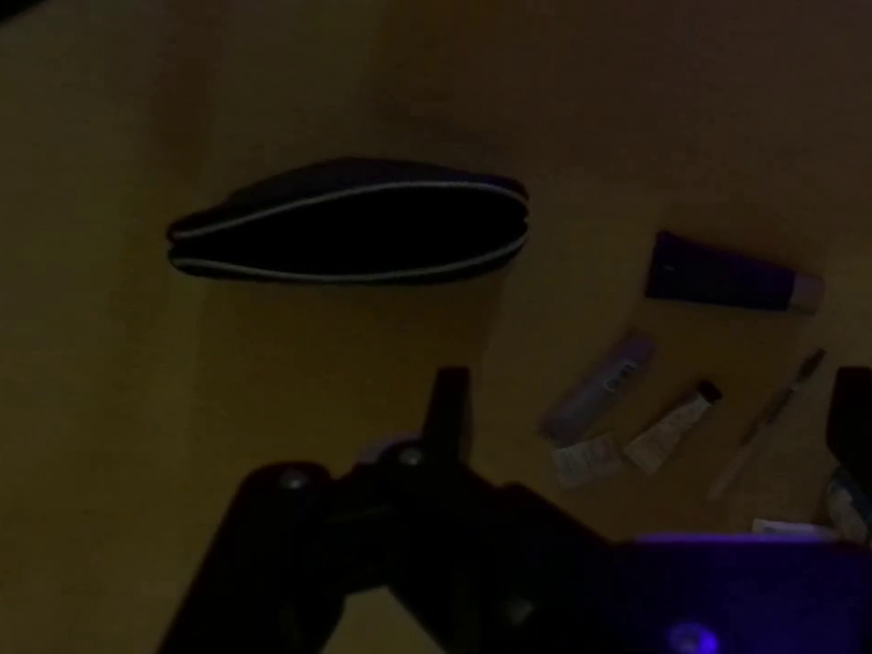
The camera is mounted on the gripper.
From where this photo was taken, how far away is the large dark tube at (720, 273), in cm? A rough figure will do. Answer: 46 centimeters
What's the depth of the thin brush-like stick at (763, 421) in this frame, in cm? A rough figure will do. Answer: 50 centimeters
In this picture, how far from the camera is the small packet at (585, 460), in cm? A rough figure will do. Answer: 50 centimeters
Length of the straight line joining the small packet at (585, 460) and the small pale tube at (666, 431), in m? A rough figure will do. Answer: 0.06 meters
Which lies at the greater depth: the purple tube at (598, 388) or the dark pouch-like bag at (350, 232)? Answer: The purple tube
